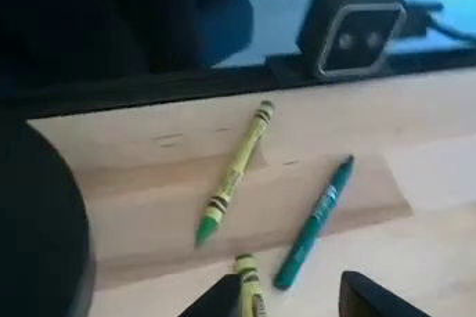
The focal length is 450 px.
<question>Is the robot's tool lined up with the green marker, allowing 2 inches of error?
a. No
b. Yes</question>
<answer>b. Yes</answer>
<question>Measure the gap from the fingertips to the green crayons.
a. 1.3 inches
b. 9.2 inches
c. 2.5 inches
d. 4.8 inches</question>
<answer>d. 4.8 inches</answer>
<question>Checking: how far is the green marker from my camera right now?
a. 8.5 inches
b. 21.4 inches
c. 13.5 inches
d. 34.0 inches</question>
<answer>a. 8.5 inches</answer>
